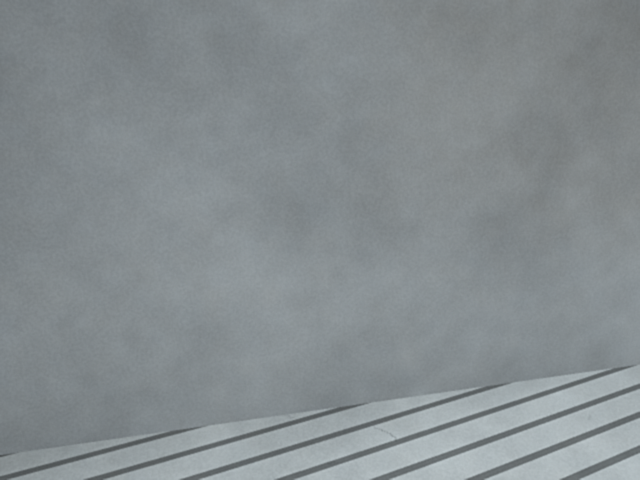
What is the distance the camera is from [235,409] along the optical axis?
181 mm

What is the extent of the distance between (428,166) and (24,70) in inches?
4.91

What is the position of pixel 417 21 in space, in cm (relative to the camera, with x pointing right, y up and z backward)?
(3.0, 6.8, -15.3)

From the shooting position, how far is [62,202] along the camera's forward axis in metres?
0.15

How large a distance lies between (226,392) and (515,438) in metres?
0.10

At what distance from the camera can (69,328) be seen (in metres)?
0.16

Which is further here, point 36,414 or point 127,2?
point 36,414

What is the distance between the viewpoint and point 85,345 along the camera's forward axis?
0.16m

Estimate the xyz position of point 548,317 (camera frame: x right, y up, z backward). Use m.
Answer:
(0.093, -0.032, -0.201)

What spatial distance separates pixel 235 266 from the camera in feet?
0.54

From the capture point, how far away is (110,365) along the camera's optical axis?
165 mm

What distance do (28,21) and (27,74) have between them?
0.01 m

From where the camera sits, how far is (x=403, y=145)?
16.5 centimetres

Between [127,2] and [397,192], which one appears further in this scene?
[397,192]

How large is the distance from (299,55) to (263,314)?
0.09 meters

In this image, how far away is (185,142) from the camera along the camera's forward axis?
0.489 ft

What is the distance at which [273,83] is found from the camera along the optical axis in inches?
5.89

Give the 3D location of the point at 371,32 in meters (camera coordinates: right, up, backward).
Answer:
(0.016, 0.064, -0.151)

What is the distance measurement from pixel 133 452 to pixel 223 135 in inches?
4.38

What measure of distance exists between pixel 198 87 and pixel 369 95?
53mm
